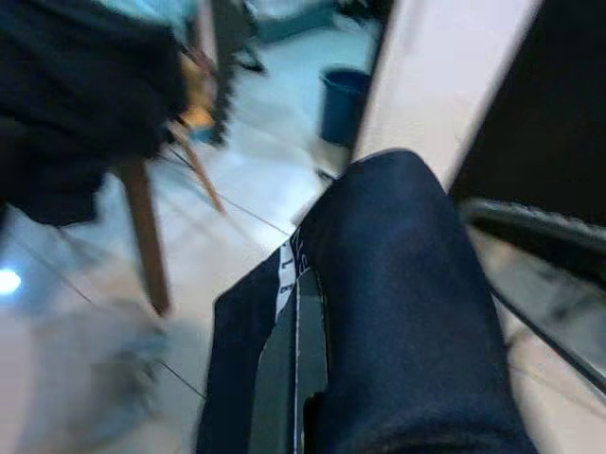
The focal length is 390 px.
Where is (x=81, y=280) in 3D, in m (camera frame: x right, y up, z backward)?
(-0.613, -0.149, -1.045)

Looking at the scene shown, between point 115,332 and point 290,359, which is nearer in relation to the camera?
point 290,359

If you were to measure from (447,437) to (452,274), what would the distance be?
0.040 metres

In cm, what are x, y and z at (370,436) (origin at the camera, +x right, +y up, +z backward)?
(1.1, -3.6, -6.5)

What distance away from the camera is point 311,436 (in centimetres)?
7.0

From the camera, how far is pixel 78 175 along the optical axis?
1.769ft

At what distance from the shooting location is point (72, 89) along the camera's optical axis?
44.8cm

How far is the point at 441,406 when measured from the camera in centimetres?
6.7

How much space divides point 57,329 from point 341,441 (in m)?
1.093

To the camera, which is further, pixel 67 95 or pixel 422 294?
pixel 67 95

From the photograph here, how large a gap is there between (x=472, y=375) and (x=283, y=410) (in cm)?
3.7

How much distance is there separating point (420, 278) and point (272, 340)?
1.44 inches

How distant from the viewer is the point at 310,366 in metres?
0.076

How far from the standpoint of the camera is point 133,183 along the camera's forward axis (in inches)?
28.18

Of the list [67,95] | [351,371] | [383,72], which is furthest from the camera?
[383,72]

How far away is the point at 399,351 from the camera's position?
7.5cm

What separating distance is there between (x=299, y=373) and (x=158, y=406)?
92.9 cm

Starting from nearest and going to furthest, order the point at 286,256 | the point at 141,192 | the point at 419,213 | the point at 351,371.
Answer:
the point at 351,371
the point at 419,213
the point at 286,256
the point at 141,192

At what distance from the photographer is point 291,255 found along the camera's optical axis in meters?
0.152

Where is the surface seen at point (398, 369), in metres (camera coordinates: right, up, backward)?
(0.017, -0.027, -0.072)

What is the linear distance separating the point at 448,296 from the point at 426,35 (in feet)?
3.754

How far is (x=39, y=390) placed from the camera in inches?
33.64

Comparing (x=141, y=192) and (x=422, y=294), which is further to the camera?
(x=141, y=192)
